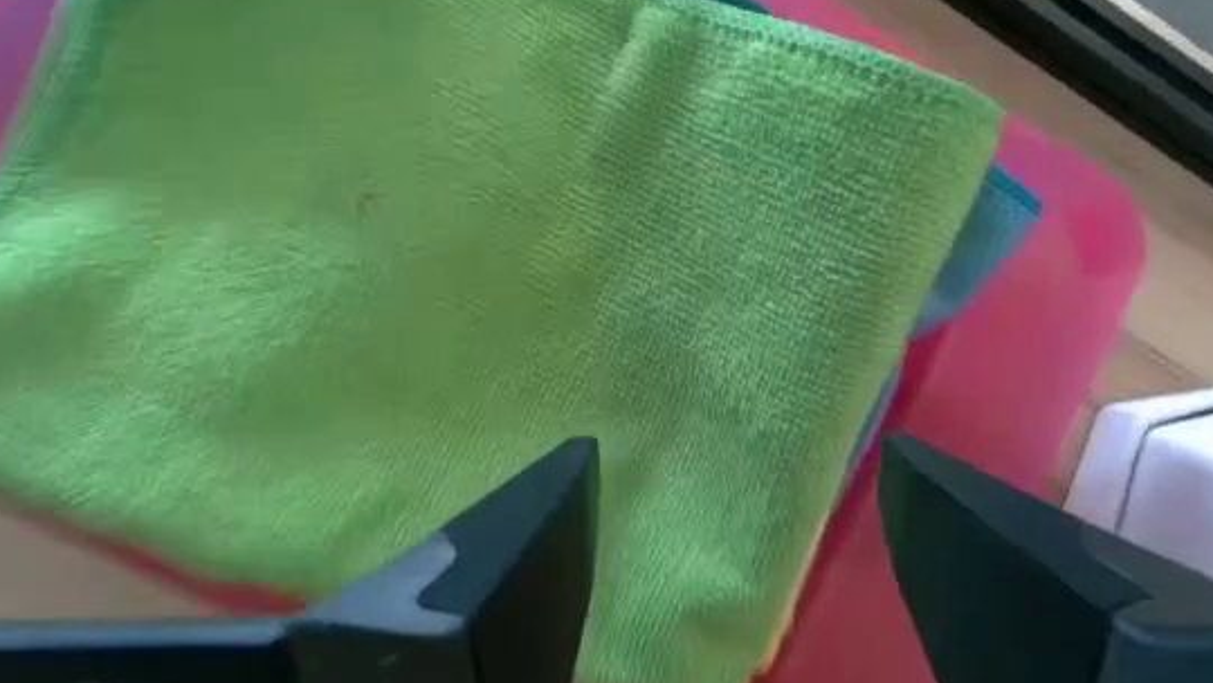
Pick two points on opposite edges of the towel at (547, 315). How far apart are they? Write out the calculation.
Actual size ≈ 18.7 cm
Edges: (21, 113), (854, 433)
Size in pixels = √((854 − 21)² + (433 − 113)²) = 892 px
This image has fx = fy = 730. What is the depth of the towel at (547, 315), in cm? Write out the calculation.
Distance from the camera = focal length × actual size / size in pixels = 730 × 18.7 / 892 = 15.3 cm
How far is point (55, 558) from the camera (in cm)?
20.7
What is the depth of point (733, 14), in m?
0.160
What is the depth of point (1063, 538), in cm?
7.1
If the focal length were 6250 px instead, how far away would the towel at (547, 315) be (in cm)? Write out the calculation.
Distance from the camera = focal length × actual size / size in pixels = 6250 × 18.7 / 892 = 131.0 cm
